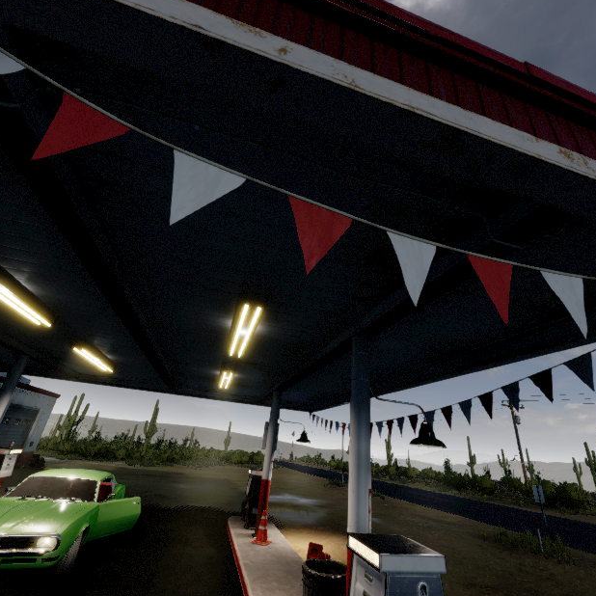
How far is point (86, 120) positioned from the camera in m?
1.33

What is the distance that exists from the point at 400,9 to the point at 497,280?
5.41 ft

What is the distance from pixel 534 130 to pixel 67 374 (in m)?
14.2

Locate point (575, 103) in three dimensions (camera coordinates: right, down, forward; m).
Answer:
(1.81, -1.27, 1.99)

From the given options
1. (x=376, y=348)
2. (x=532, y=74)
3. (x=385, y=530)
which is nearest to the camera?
(x=532, y=74)

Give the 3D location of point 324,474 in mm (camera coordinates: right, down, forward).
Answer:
(3304, 21979, 38448)

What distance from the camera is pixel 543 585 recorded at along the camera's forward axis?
6.82 meters

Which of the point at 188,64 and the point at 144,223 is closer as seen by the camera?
the point at 188,64

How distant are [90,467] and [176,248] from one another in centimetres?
3027

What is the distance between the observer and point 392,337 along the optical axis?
17.1 feet

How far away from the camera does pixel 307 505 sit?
15.2 meters

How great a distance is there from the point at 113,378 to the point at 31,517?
24.2 feet

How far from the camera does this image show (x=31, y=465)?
62.7 ft

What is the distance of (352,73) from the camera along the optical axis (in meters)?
1.51

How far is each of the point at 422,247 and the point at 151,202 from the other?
93.2 inches

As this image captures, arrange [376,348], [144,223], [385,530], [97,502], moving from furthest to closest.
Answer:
[385,530] > [97,502] > [376,348] > [144,223]

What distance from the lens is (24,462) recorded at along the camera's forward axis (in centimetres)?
1868

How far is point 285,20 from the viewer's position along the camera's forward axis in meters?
1.58

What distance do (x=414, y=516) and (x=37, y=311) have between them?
1637 cm

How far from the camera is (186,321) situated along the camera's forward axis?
5.54 m

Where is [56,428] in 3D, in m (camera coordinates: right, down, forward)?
(-46.54, 25.17, 60.23)

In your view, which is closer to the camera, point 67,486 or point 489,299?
point 489,299
